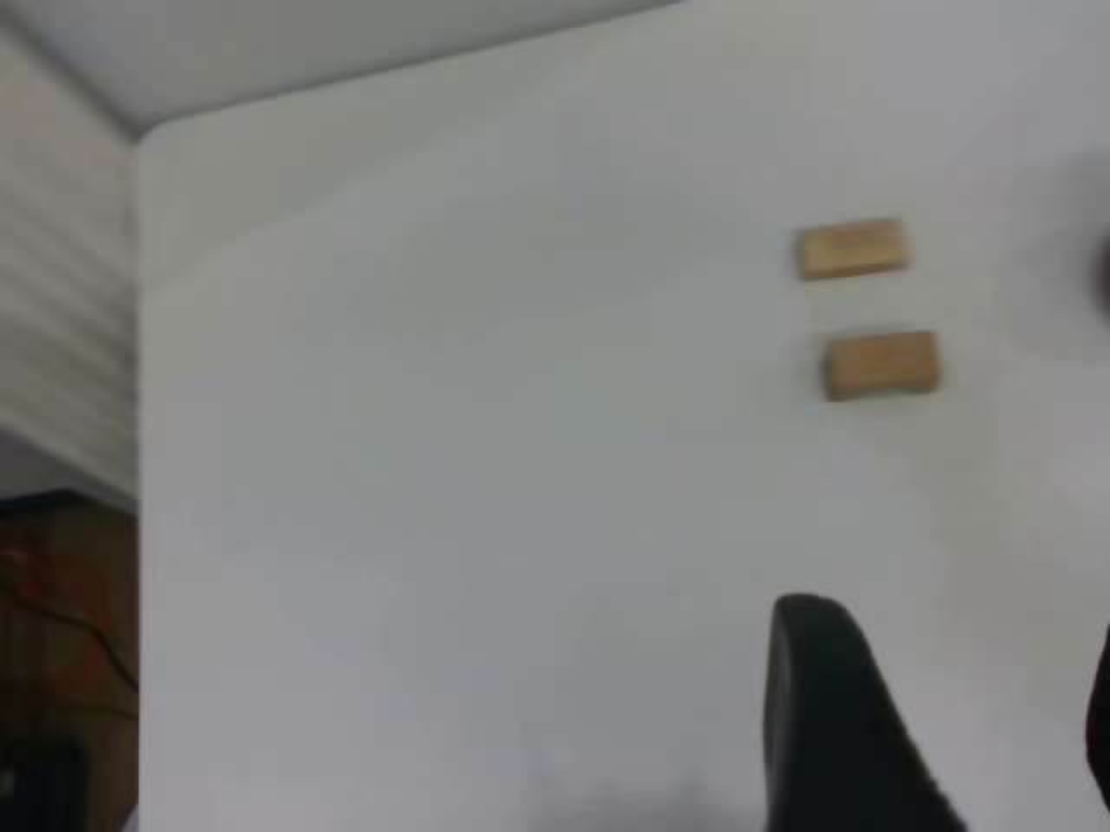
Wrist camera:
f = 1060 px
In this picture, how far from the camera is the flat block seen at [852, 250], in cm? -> 65
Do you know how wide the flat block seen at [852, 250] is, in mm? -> 32
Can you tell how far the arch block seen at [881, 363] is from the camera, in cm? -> 61
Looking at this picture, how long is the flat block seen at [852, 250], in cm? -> 6
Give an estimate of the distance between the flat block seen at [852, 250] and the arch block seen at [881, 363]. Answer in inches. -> 3
